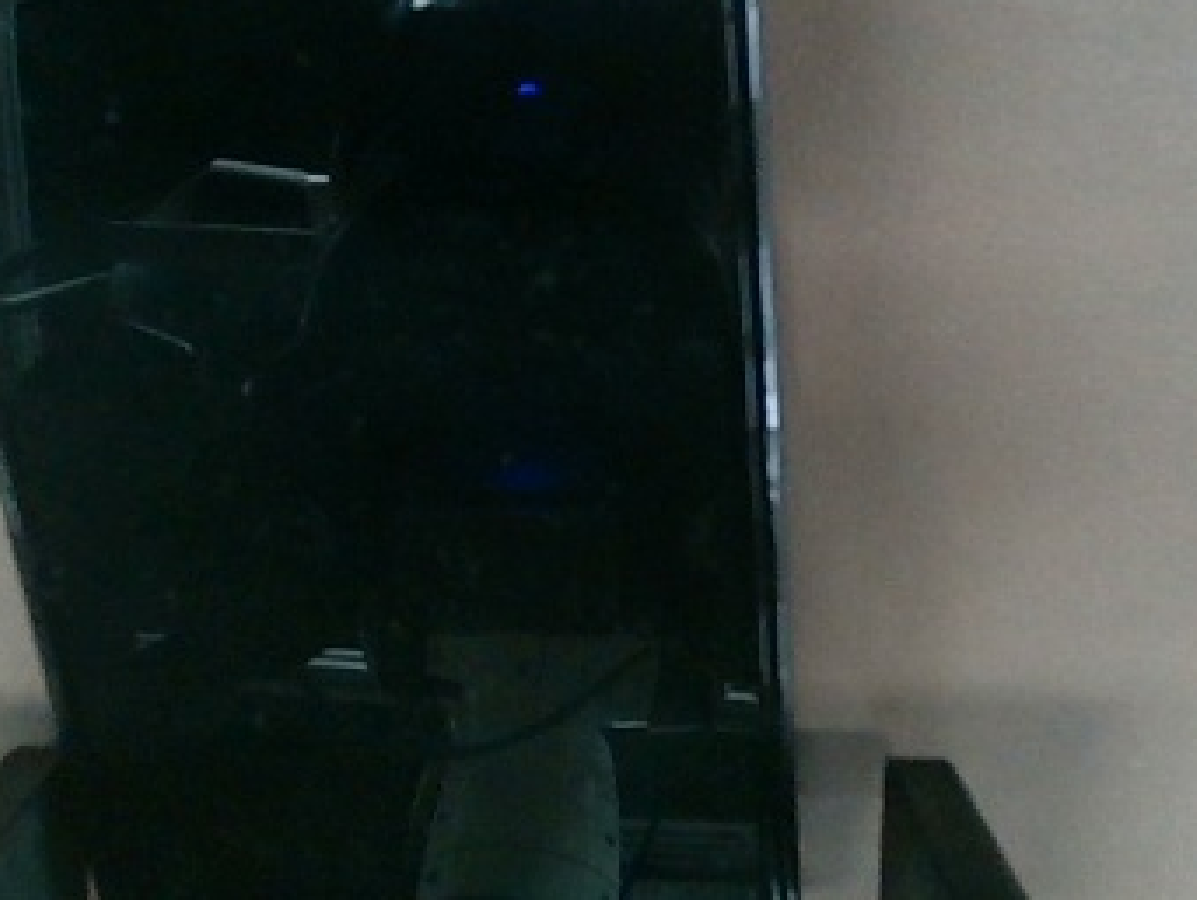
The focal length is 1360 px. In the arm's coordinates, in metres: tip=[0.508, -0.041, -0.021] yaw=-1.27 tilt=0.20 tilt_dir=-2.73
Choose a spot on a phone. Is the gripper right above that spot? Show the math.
Phone: at (369, 467)
Going straight down, the gripper lands at: (497, 789)
Error right in the picture ≈ -0.009 m
Error up in the picture ≈ 0.056 m
Picture right, in the arm's axes = (cos(yaw), sin(yaw)) = (cos(-1.27), sin(-1.27)) = (0.296, -0.955)
Picture up, in the arm's axes = (-sin(yaw), cos(yaw)) = (0.955, 0.296)
Move = error right × picture right + error up × picture up = -0.009 × (0.296, -0.955) + 0.056 × (0.955, 0.296) = (0.051, 0.025) m
Target = tip + move = (0.508, -0.041) + (0.051, 0.025) = (0.559, -0.016) m
Distance to move = √(0.051² + 0.025²) = 0.057 m
Lined up (within 0.02 m)? 0.057 ≥ 0.02, so no
